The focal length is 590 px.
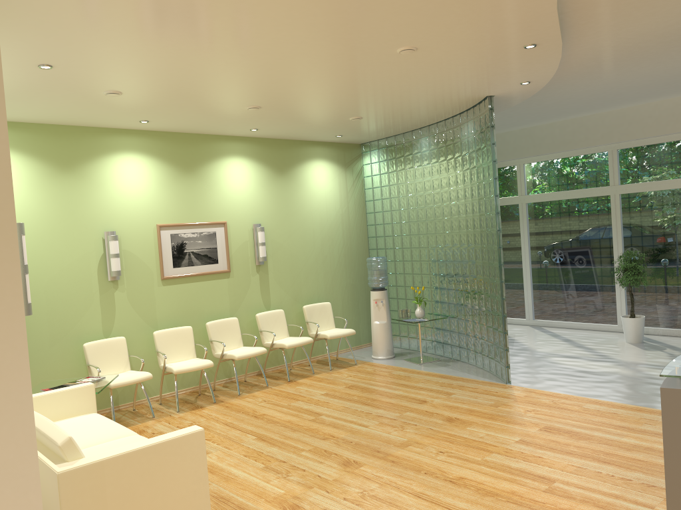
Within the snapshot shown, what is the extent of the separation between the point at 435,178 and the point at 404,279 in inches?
67.6

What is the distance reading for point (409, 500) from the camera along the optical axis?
4123mm

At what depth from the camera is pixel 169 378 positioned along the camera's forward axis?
7436mm

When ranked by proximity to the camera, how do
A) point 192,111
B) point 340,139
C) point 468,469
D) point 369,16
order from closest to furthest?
point 369,16 < point 468,469 < point 192,111 < point 340,139

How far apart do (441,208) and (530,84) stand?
238 cm

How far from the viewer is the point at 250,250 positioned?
8271 millimetres

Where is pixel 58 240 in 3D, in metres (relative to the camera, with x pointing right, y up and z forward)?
(-3.16, 0.16, 6.60)

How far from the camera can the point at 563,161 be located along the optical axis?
9944mm

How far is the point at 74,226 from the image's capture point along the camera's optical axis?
6.72 metres

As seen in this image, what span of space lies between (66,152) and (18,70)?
217 centimetres

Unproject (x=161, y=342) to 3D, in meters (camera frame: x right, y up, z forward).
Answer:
(-2.17, -1.07, 7.14)

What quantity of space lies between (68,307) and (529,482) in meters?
5.15

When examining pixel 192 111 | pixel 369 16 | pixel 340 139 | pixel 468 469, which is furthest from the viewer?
pixel 340 139

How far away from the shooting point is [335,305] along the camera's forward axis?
930 centimetres

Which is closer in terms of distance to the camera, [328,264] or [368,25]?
[368,25]

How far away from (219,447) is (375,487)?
1.76 m

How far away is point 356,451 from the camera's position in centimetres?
512

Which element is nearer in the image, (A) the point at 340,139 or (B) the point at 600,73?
(B) the point at 600,73

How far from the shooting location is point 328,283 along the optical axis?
9206 millimetres

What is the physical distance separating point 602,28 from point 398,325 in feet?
17.9

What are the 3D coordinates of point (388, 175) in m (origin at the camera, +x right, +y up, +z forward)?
(0.75, 1.25, 9.31)

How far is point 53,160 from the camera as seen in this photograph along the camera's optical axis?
658 cm

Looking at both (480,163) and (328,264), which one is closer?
(480,163)
